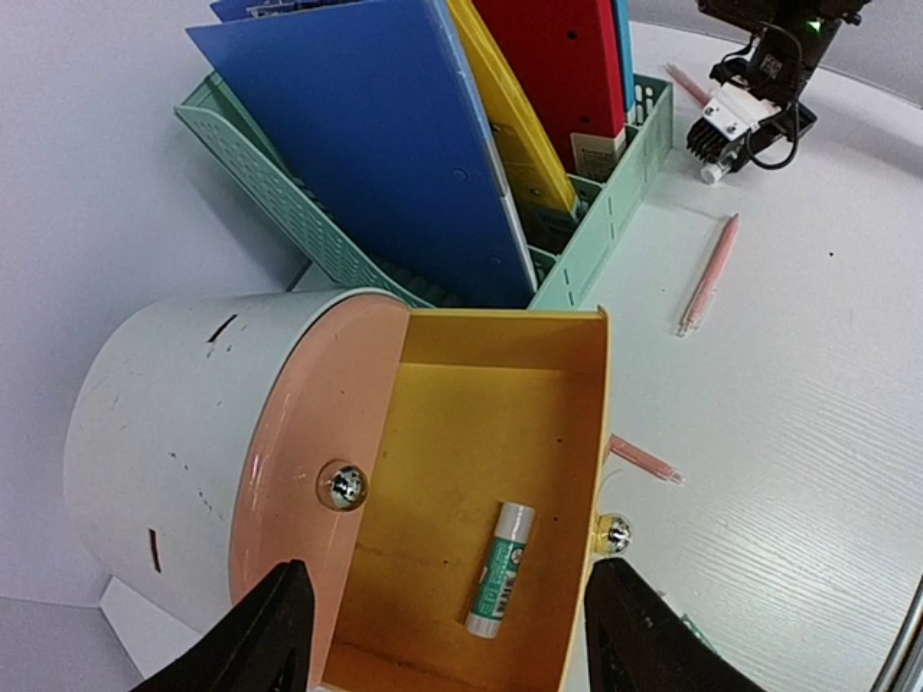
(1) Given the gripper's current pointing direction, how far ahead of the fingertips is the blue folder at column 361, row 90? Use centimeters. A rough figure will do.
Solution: 21 cm
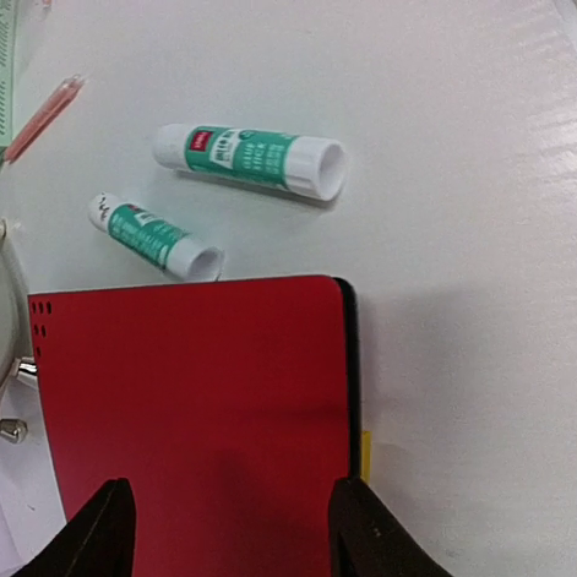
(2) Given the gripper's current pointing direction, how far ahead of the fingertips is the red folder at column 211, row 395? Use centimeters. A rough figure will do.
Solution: 4 cm
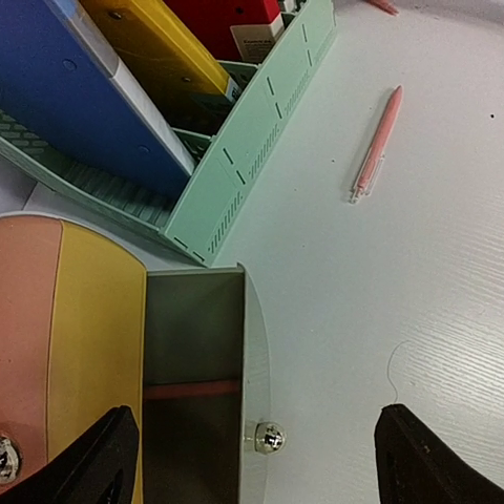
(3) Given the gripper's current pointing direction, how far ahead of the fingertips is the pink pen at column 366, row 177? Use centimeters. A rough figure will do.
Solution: 24 cm
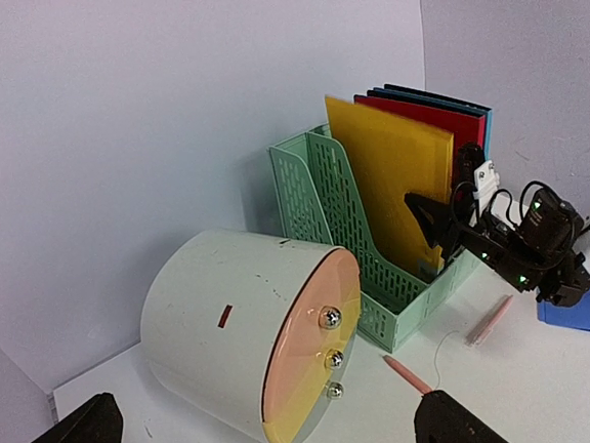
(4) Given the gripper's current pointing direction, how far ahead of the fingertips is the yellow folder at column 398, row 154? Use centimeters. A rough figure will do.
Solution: 37 cm
